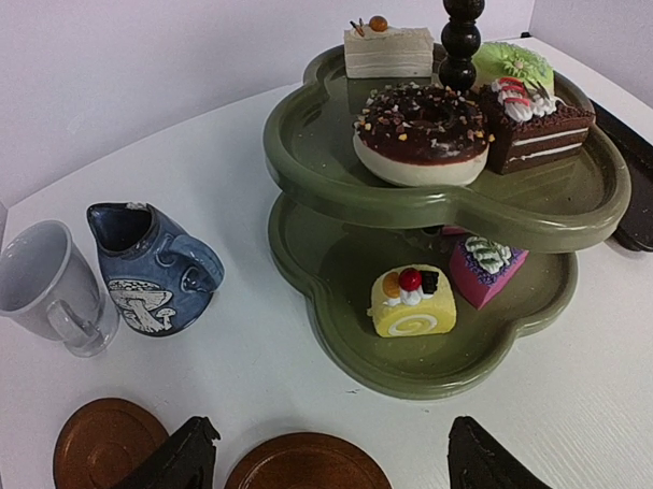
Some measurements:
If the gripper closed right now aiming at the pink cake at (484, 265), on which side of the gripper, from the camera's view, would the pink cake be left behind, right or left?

right

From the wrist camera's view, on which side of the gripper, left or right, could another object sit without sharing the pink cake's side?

left

